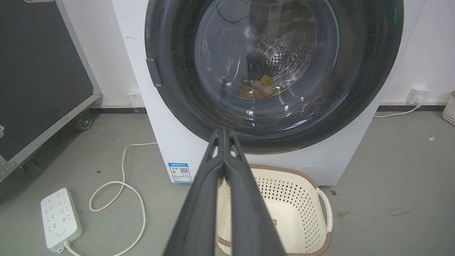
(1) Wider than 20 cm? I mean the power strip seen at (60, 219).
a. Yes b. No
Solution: b.
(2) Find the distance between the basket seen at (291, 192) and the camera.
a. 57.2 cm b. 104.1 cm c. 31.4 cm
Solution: a.
